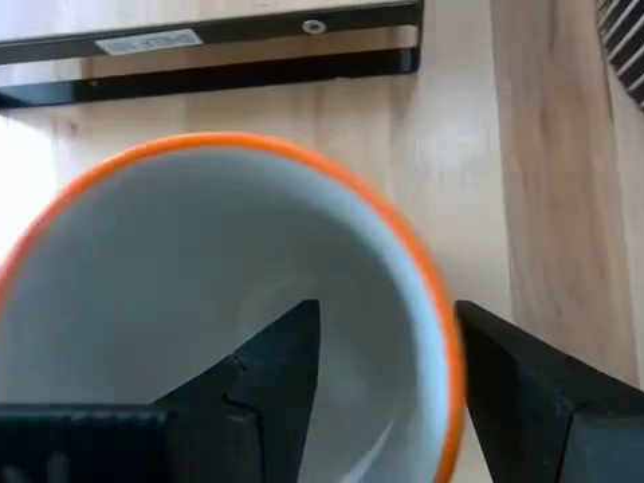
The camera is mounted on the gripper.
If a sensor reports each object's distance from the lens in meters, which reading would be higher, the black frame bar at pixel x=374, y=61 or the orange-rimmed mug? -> The black frame bar.
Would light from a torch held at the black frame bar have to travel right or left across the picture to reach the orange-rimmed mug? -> Left.
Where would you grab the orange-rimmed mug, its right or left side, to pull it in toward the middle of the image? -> Right.
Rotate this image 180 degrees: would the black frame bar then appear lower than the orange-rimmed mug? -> Yes.
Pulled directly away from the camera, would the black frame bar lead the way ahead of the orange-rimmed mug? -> Yes.
